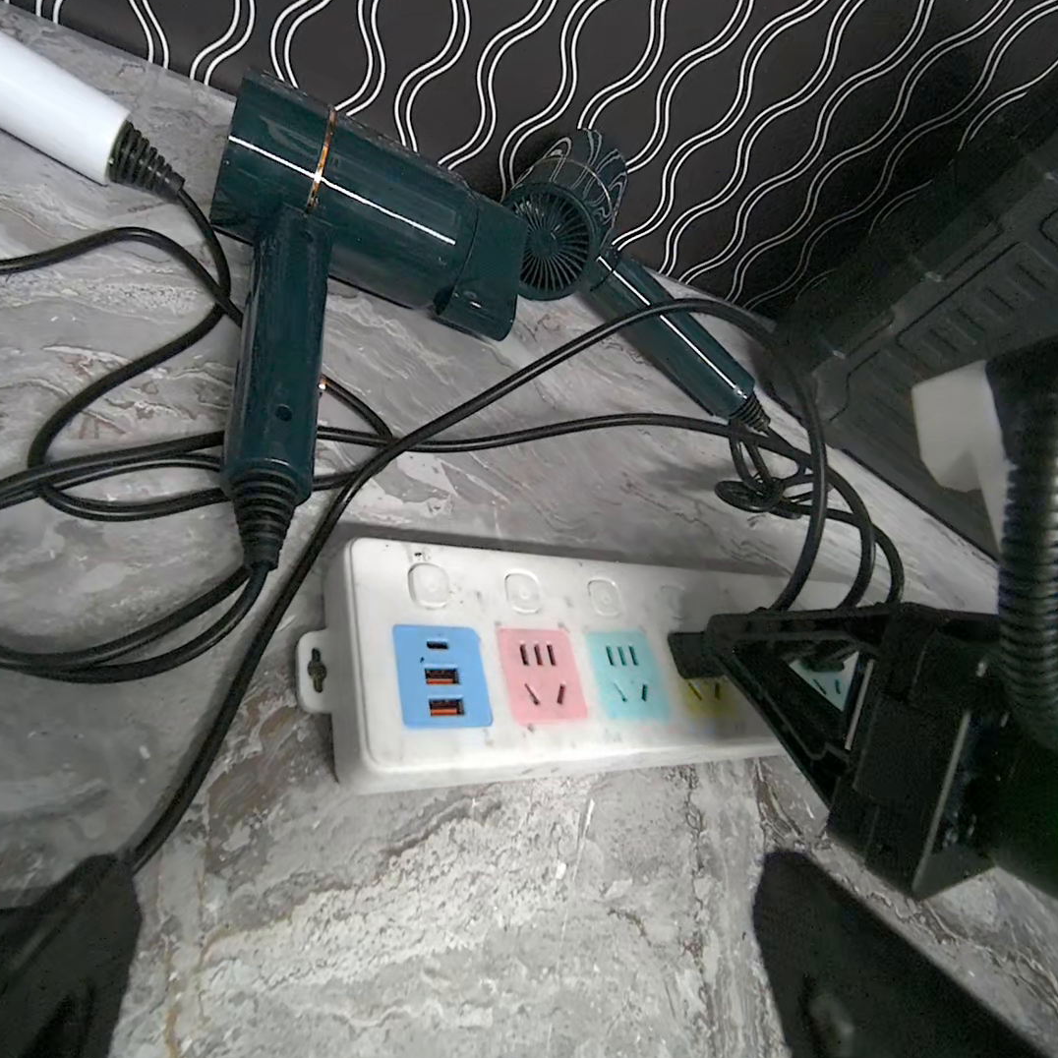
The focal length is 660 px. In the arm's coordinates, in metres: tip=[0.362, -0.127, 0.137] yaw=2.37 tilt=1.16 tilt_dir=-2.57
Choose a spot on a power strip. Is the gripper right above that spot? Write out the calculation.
Power strip: at (487, 665)
Where the gripper would land: (243, 966)
Error right in the image ≈ 0.062 m
Error up in the image ≈ 0.085 m
Image right, in the arm's axes = (cos(yaw), sin(yaw)) = (cos(2.37), sin(2.37)) = (-0.717, 0.697)
Image up, in the arm's axes = (-sin(yaw), cos(yaw)) = (-0.697, -0.717)
Move = error right * image right + error up * image up = 0.062 * (-0.717, 0.697) + 0.085 * (-0.697, -0.717) = (-0.104, -0.018) m
New position = tip + move = (0.362, -0.127) + (-0.104, -0.018) = (0.258, -0.145) m
Distance to move = sqrt((-0.104)^2 + (-0.018)^2) = 0.106 m
Lined up (within 0.02 m)? 0.106 >= 0.02, so no
